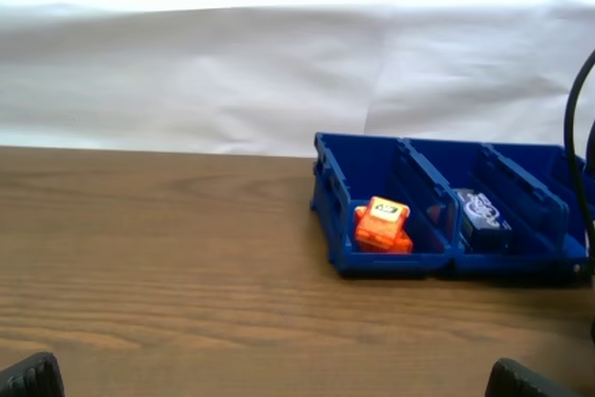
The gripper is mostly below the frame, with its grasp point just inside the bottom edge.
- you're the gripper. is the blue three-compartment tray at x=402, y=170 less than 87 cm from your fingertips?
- Yes.
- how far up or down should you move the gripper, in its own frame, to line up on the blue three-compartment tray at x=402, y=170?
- Down 8.8 cm.
